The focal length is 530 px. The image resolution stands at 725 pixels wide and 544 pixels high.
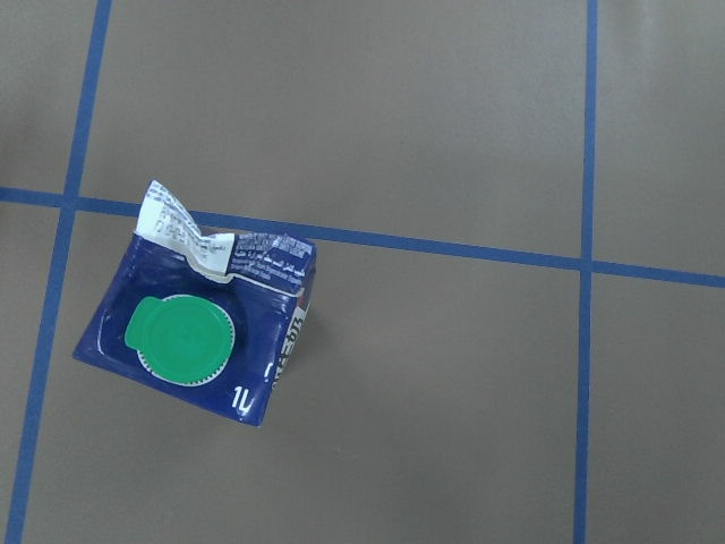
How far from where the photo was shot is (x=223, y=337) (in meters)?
0.192

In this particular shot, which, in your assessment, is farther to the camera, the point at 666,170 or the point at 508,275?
the point at 666,170

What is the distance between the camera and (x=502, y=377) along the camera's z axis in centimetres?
41.5

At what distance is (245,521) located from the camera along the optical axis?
0.370 metres

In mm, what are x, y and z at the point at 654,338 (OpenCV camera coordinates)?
(244, 53, 441)

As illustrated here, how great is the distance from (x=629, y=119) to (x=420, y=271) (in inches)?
9.31

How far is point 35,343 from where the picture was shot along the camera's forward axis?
0.362m

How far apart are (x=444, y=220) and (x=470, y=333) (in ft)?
0.303

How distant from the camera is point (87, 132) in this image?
1.262ft

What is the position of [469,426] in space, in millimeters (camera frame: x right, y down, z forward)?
(82, 117, 406)

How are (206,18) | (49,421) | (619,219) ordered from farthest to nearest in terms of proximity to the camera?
(619,219)
(206,18)
(49,421)

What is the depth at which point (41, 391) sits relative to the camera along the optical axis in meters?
0.359

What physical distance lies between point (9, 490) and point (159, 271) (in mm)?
265

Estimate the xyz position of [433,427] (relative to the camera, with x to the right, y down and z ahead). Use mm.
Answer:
(53, 116, 401)

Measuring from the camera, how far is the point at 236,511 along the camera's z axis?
37.0cm

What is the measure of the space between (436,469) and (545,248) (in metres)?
0.197

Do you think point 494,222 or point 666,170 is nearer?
point 494,222

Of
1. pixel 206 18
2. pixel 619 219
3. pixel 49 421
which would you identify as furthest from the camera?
pixel 619 219

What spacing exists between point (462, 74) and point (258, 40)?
0.552 ft

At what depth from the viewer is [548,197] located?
0.440 m

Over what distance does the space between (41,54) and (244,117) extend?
15.2 centimetres

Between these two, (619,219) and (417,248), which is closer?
(417,248)

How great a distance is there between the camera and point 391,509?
38.8 cm
